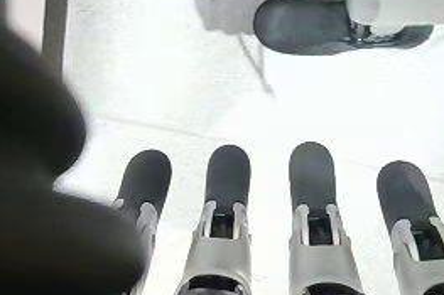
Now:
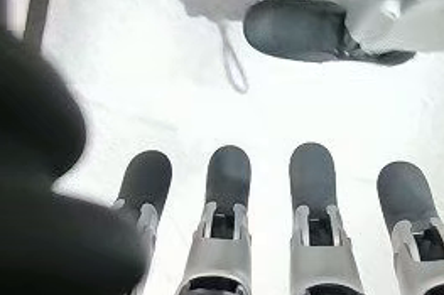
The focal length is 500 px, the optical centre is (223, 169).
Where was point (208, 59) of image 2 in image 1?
[221, 63]
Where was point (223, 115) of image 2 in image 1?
[241, 119]
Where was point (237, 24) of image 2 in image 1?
[247, 25]
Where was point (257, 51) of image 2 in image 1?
[269, 49]
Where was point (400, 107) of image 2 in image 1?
[421, 88]
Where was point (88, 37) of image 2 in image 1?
[106, 54]
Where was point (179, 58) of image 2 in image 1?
[194, 64]
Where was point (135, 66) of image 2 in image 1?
[153, 77]
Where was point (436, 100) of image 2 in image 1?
out of view
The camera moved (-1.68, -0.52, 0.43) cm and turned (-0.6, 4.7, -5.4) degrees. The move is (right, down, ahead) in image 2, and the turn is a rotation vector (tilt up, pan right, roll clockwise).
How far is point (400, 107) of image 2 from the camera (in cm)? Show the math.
Same point in image 1: (421, 88)
Lens distortion: small
Without the rotation = (421, 88) rotated by (0.6, -4.7, 5.4) degrees = (382, 102)
Shift in x = 382 - 400 = -18 px
Pixels from centre = 382 - 223 = 159 px
Depth = (focal length × move right - pixels from centre × move ahead) / shift = (500 × (-1.68) - 159 × 0.43) / (-18) = (-840 - 68.37) / (-18) = -908.37 / (-18) = 50.5 cm
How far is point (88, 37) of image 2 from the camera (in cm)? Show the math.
Same point in image 1: (106, 54)
Lens distortion: small
Without the rotation = (106, 54) rotated by (0.6, -4.7, 5.4) degrees = (73, 33)
Shift in x = 73 - 88 = -15 px
Pixels from centre = 73 - 223 = -150 px
Depth = (focal length × move right - pixels from centre × move ahead) / shift = (500 × (-1.68) - (-150) × 0.43) / (-15) = (-840 - (-64.5)) / (-15) = -775.5 / (-15) = 51.7 cm
